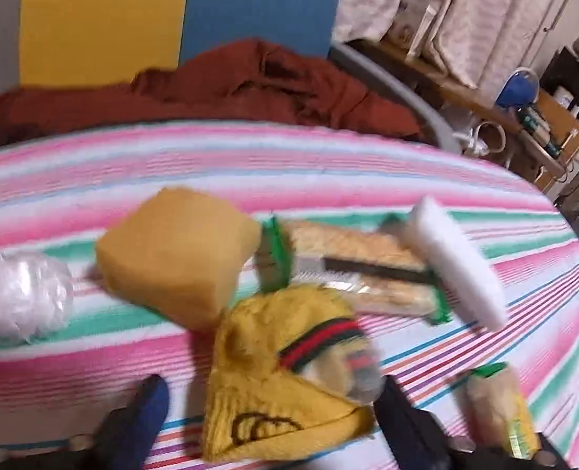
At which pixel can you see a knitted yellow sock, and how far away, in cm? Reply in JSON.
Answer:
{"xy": [277, 385], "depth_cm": 9.6}

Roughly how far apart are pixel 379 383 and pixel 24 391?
0.142 m

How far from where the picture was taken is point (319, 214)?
215mm

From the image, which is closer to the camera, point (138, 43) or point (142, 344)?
point (142, 344)

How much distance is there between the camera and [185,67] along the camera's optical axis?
358 mm

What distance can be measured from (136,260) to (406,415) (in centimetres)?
11.2

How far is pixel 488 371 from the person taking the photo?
0.148m

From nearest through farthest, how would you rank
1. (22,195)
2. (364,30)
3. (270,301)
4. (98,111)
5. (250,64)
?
(270,301) < (22,195) < (98,111) < (250,64) < (364,30)

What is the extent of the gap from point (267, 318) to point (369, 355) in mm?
37

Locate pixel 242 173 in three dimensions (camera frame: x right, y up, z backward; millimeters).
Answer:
(-32, 43, -222)

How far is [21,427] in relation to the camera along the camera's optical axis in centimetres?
7.9

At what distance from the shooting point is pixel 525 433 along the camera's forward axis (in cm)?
11.8

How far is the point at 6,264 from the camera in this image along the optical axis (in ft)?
0.306

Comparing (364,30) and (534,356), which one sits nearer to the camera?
(534,356)

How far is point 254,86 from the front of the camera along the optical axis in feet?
1.276

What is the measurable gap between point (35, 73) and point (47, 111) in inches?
20.42

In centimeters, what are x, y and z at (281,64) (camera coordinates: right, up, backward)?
(-0.8, 24.9, -42.1)

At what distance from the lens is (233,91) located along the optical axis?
356mm
